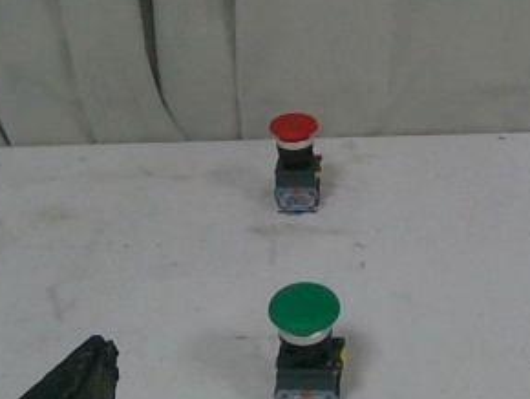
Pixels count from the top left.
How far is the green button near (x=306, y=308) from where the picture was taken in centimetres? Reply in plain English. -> From the viewpoint of this photo, the green button near (x=306, y=308) is 38.8 cm away.
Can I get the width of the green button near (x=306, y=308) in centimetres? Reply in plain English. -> The width of the green button near (x=306, y=308) is 3.7 cm.
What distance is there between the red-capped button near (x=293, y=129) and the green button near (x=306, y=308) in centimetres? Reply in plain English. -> Taking depth into account, the red-capped button near (x=293, y=129) and the green button near (x=306, y=308) are 21.1 cm apart.
